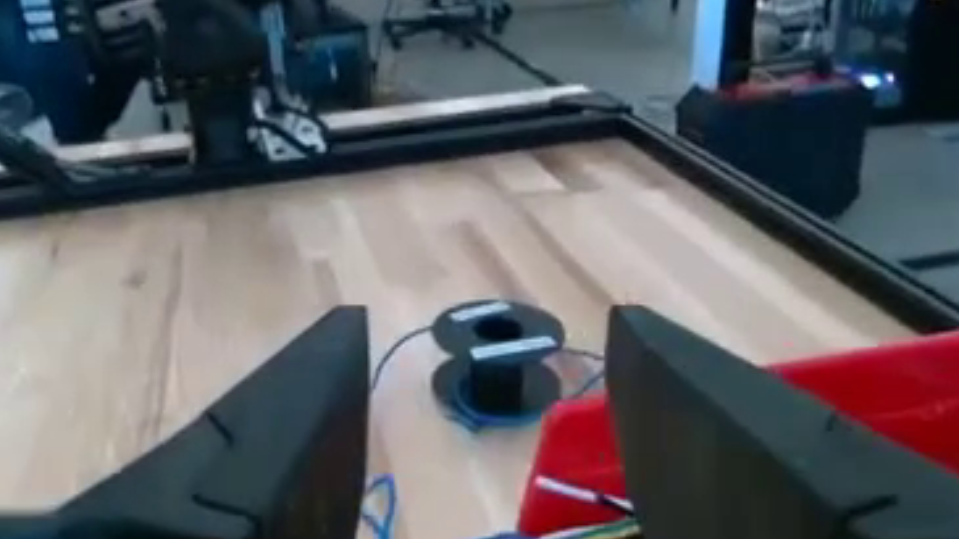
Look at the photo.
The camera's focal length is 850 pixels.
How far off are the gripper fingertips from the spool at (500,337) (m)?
Distance is 0.335m.
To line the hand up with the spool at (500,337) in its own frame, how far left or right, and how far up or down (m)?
You'd move 0.034m to the right and 0.163m down.
